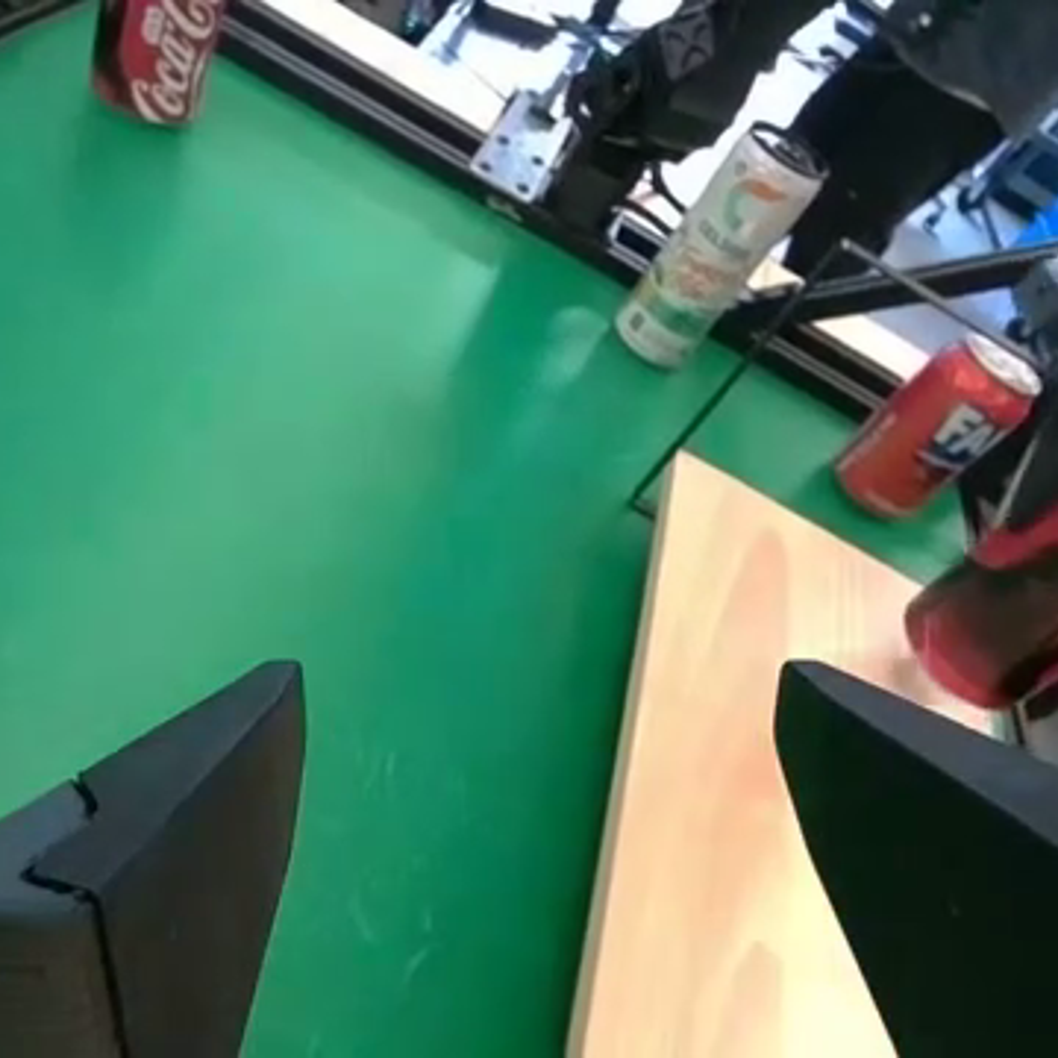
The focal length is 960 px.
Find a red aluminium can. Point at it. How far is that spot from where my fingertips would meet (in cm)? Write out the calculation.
Where the fingertips would meet: pixel (543, 703), depth ≈ 11.0 cm
Red aluminium can: pixel (142, 63), depth ≈ 58.7 cm
Forward = object depth - fingertip depth = 58.7 - 11.0 = 47.7 cm
Right of the fingertips ≈ -20.4 cm
Down from the fingertips ≈ -31.4 cm
Straight-line distance = sqrt(forward^2 + right^2 + down^2) = sqrt(47.7^2 + (-20.4)^2 + (-31.4)^2) = 60.6 cm
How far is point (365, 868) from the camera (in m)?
0.340
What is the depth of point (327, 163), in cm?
65.6
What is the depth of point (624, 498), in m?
0.553
